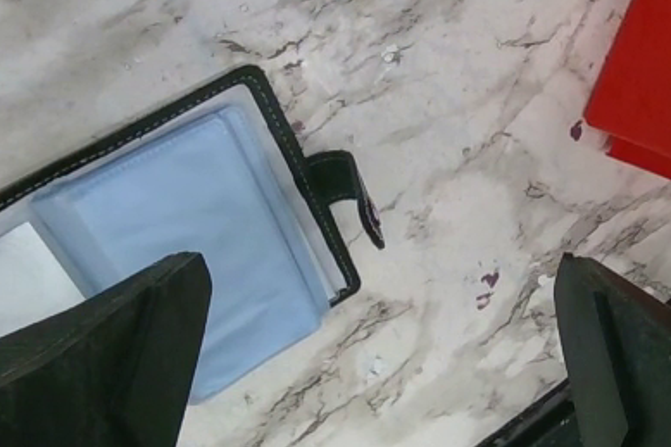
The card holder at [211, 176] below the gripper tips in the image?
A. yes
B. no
B.

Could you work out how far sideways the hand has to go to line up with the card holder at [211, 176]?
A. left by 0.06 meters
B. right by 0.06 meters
A.

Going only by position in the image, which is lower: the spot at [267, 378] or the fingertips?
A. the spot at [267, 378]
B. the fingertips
A.

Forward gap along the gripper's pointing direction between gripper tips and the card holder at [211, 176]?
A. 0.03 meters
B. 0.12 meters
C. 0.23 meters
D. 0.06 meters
D.

